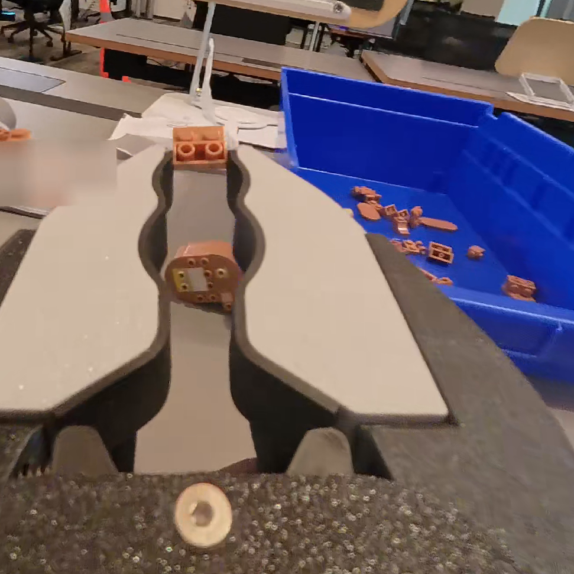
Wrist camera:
- relative depth pixel <388, 64> wrt pixel <127, 339>: 1.909 m
- camera range to pixel <110, 26>: 1.813 m
- 3D dist pixel <480, 153> to pixel <388, 64>: 1.730 m
- farther target (pixel <480, 153>, pixel <216, 409>): Pixel <480, 153>
- distance camera to pixel <51, 77>: 0.605 m
- est. distance pixel <127, 339> to pixel <558, 529>: 0.056 m
